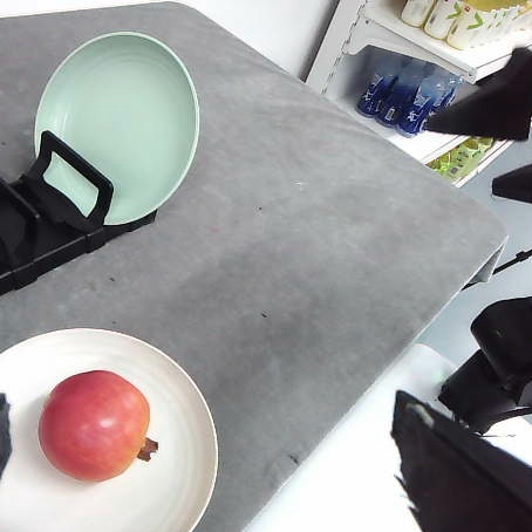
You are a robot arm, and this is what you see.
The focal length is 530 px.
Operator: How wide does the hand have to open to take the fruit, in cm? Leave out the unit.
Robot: 8.0
